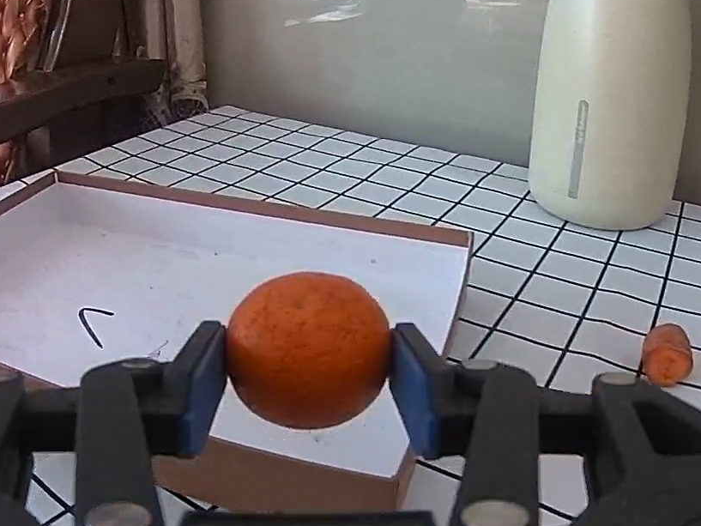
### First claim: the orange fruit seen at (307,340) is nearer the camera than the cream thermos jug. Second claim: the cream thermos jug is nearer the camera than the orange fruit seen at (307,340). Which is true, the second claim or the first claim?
the first claim

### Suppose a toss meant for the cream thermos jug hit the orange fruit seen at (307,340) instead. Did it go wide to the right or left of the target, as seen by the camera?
left

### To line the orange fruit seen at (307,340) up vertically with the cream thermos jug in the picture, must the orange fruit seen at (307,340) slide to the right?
yes

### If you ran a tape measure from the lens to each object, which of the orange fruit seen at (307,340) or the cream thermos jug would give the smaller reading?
the orange fruit

